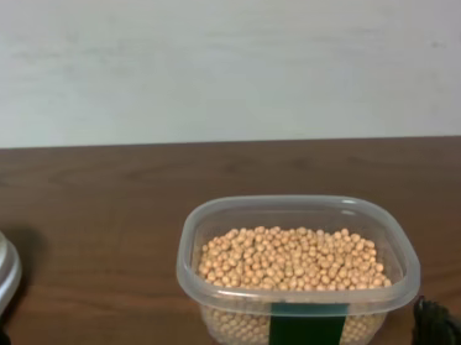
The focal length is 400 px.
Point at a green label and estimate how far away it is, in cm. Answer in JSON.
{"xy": [303, 335], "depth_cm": 26.4}
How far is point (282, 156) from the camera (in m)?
0.563
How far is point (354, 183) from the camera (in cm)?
49.1
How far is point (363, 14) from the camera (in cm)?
51.5
